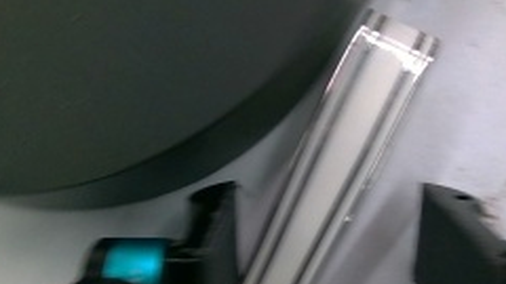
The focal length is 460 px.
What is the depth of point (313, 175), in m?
0.114
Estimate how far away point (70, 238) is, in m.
0.112
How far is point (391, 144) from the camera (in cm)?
11.4
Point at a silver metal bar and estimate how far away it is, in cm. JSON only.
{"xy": [334, 167], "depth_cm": 11.4}
